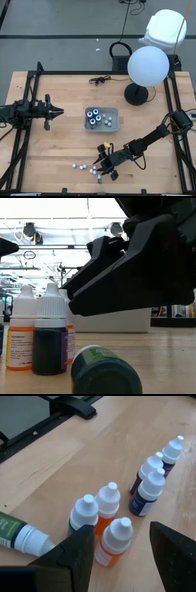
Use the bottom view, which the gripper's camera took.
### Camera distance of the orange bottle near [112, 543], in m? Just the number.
0.106

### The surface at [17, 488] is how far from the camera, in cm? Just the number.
15.7

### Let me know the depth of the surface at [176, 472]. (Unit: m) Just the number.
0.209

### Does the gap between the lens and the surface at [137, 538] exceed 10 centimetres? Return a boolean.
true

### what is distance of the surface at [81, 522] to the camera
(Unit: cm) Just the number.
10.6

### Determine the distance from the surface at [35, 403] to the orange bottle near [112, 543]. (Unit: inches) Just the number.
76.3

